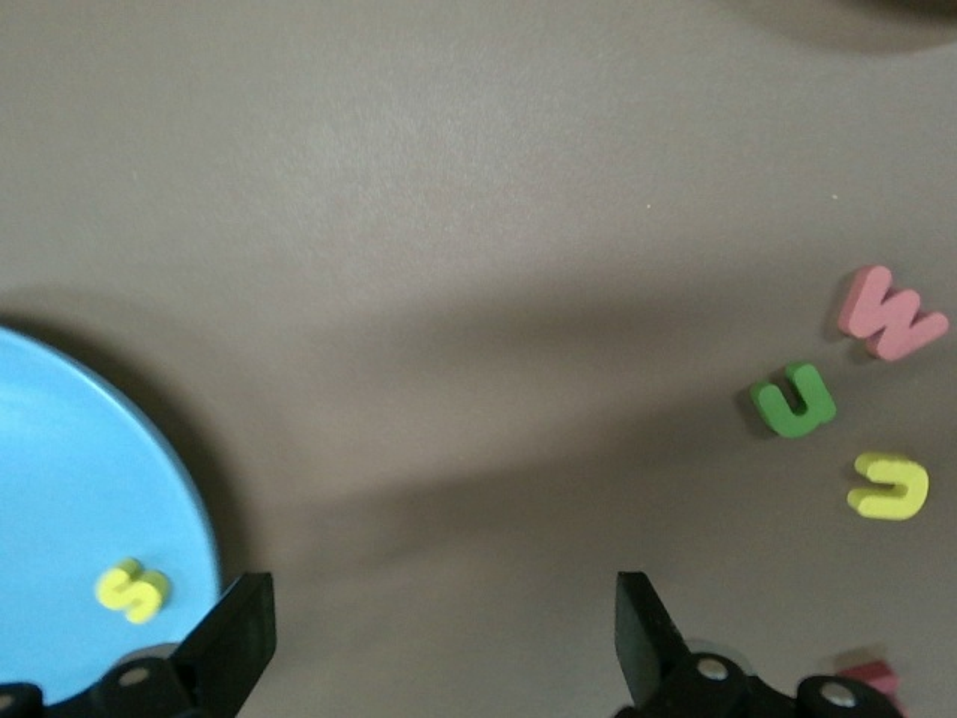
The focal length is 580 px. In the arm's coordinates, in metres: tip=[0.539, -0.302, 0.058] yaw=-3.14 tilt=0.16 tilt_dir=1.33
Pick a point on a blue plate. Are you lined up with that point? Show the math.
Blue plate: pixel (97, 492)
Spot straight below the gripper: (463, 484)
Offset right in the picture: about -0.143 m
Offset up in the picture: about 0.000 m
Picture right, in the arm's axes = (cos(yaw), sin(yaw)) = (cos(-3.14), sin(-3.14)) = (-1.000, -0.002)
Picture up, in the arm's axes = (-sin(yaw), cos(yaw)) = (0.002, -1.000)
Move = offset right * picture right + offset up * picture up = -0.143 * (-1.000, -0.002) + 0.000 * (0.002, -1.000) = (0.143, 0.000) m
New position = tip + move = (0.539, -0.302) + (0.143, 0.000) = (0.682, -0.302) m
Length of the move = sqrt(0.143^2 + 0.000^2) = 0.143 m
Lined up (within 0.02 m)? 0.143 >= 0.02, so no
